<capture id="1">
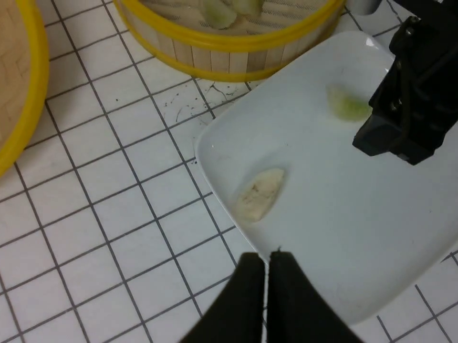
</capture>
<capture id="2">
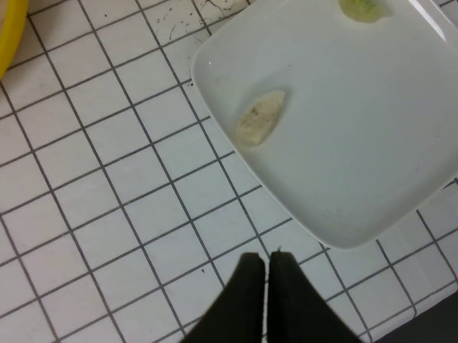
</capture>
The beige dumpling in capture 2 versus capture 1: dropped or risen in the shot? risen
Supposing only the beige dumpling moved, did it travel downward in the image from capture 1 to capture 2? no
